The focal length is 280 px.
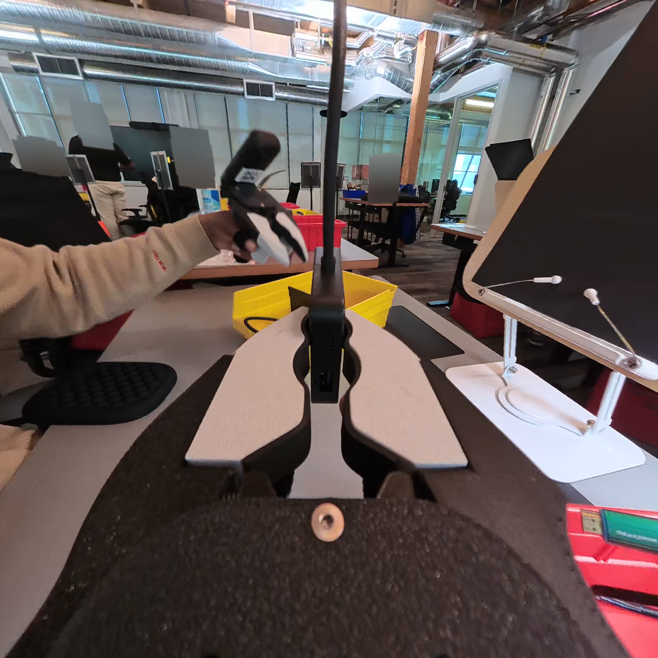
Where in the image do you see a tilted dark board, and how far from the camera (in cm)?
(587,231), 32.8 cm

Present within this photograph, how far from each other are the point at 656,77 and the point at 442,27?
176.38 inches

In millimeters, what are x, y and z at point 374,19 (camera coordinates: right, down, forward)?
(503, -3408, 3035)

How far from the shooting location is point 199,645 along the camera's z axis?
37 millimetres

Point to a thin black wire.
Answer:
(256, 320)

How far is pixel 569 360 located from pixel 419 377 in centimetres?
235.1

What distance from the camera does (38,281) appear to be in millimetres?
400

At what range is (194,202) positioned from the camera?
9.703ft

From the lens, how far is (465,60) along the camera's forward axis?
3.57 m

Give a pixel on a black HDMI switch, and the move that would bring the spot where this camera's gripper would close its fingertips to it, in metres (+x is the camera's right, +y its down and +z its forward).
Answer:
(325, 338), offset (0.000, 0.012, -0.035)

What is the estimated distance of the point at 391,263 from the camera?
12.192 ft

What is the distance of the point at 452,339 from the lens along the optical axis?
2.032 feet

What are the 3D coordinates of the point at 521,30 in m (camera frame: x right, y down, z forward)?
(2.279, -3.544, 3.276)

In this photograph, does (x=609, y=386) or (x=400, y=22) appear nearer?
(x=609, y=386)

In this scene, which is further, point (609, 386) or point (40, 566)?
point (609, 386)

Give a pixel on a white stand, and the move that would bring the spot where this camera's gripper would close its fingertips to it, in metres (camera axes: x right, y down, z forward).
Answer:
(541, 420), offset (0.308, 0.140, 0.255)

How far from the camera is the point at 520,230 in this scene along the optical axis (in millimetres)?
403

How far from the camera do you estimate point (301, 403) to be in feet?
0.25

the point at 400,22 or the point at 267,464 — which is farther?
the point at 400,22

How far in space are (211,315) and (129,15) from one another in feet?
18.90

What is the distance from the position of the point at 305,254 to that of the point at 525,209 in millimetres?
330

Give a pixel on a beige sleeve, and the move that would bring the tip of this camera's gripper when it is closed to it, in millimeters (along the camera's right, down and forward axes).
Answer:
[100,274], offset (-355, -77, 286)

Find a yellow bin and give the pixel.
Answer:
[370,295]
